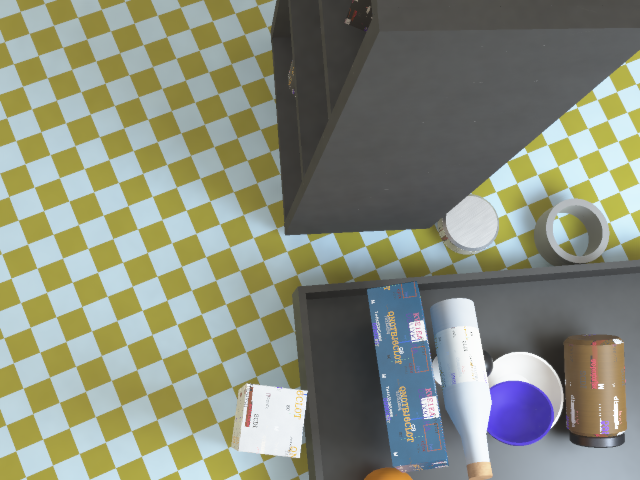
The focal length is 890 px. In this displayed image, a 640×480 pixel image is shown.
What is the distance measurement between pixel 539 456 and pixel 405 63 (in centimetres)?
77.0

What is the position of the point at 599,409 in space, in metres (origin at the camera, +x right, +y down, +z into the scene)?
(0.377, 0.229, 1.198)

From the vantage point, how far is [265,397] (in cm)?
102.7

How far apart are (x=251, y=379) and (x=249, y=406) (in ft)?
0.680

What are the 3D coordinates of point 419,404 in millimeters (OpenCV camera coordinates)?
(116, 192, 1040)

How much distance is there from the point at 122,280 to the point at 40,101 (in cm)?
28.5

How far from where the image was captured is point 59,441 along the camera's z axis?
1.179 meters

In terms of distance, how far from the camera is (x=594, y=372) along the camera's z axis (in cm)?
119.9

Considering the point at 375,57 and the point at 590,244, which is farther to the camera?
the point at 590,244

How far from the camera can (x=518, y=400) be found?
1229 millimetres

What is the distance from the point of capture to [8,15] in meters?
1.288

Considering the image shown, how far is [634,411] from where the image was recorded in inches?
50.83

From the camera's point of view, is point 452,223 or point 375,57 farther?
point 452,223

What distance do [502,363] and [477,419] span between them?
157 millimetres

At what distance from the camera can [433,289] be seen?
50.67 inches

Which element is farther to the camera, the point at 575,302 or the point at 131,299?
the point at 575,302

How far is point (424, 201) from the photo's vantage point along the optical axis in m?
1.135
